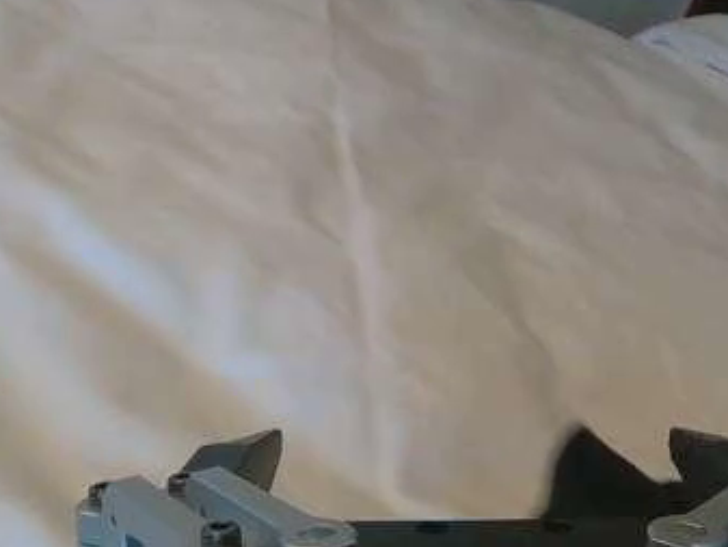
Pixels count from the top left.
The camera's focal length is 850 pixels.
Which is nearest the camera out of the point at (x=558, y=46) and the point at (x=115, y=273)?
The point at (x=115, y=273)
Which is nearest the camera out of the point at (x=627, y=31) and the point at (x=271, y=109)?
The point at (x=271, y=109)
Which is nearest the camera out of the point at (x=18, y=312) and the point at (x=545, y=321)?
The point at (x=18, y=312)
Quick check: how far is the point at (x=333, y=264) from the point at (x=18, y=312) (cm)?
15.3 cm
Next, the distance between the point at (x=627, y=31) and the point at (x=545, y=321). (in cm)
339.0 cm
Find the real distance, not the image one, between the point at (x=271, y=109) and the point at (x=115, y=273). (in cm)
24.8 cm
Distance from camera to the point at (x=333, y=264): does it exceed 60 cm? (yes/no)
No
